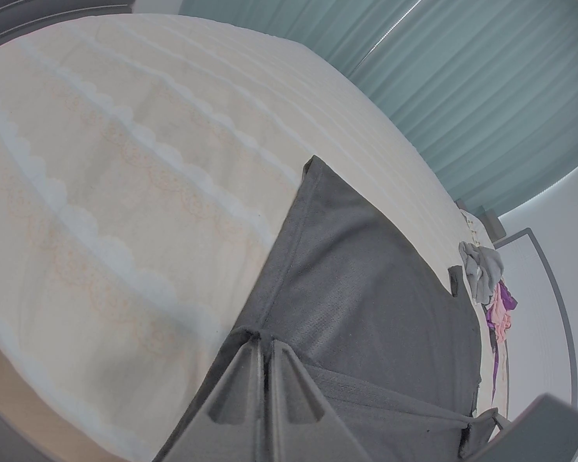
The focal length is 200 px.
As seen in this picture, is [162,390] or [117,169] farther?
[117,169]

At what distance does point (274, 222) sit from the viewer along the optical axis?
15.6 centimetres

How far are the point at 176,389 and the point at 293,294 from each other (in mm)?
88

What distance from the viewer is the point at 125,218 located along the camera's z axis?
93 mm

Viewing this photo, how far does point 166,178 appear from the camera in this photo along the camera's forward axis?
11.9cm

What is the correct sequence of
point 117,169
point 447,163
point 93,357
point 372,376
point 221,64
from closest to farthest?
1. point 93,357
2. point 117,169
3. point 372,376
4. point 221,64
5. point 447,163

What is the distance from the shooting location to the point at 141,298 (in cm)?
8.2

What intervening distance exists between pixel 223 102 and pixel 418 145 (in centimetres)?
170.5

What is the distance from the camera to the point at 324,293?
14.5 cm

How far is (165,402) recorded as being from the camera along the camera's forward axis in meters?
0.07

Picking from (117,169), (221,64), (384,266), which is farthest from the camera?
(221,64)

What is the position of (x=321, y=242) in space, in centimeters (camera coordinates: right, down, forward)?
(2.7, 0.9, 16.8)

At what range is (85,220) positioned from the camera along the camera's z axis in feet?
0.26

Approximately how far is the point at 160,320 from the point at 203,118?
17.2 cm

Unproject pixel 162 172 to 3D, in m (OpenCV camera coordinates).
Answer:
(-0.084, -0.041, 0.119)

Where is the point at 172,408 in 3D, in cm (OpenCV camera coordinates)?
(-5.4, 8.6, 6.7)

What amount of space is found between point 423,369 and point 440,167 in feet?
5.85

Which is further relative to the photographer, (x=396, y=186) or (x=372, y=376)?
(x=396, y=186)

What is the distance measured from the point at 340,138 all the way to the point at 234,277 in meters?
0.31

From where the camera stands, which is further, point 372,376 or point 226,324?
point 372,376

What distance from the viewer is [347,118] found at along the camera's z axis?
1.420 ft

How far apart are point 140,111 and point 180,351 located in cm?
18.1

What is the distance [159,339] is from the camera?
0.08 metres
